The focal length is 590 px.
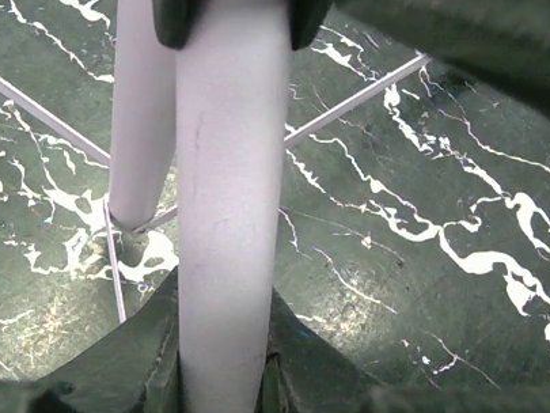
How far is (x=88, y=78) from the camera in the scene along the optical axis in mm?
293

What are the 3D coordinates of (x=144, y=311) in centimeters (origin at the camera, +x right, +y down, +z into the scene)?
(-2.5, 2.0, 10.9)

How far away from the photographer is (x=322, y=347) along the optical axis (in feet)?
0.31

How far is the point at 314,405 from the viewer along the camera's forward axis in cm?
6.7

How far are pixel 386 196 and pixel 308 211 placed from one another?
0.151ft

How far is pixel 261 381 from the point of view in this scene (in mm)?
89

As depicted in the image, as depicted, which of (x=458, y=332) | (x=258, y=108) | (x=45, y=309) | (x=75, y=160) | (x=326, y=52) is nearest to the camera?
(x=258, y=108)

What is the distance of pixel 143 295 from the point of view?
0.27 meters

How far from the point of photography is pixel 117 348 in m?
0.09

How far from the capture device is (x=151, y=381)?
7.8 cm

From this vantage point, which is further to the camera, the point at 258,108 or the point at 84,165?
the point at 84,165

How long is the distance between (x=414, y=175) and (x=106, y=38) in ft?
0.60

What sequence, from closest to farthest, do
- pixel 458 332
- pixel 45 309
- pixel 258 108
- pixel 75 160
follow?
pixel 258 108 < pixel 45 309 < pixel 75 160 < pixel 458 332

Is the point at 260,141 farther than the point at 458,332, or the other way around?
the point at 458,332

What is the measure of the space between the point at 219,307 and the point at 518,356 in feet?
0.93

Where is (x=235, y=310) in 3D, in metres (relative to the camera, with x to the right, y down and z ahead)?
(-0.005, 0.014, 0.079)

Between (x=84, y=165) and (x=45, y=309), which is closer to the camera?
(x=45, y=309)

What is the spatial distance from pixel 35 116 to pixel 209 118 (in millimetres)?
241

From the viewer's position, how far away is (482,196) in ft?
1.12

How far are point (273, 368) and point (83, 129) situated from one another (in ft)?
0.74

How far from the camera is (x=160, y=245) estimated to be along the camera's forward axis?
279 millimetres

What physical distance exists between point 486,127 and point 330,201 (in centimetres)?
11.4

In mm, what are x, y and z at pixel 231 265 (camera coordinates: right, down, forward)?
(-6, 8, 76)
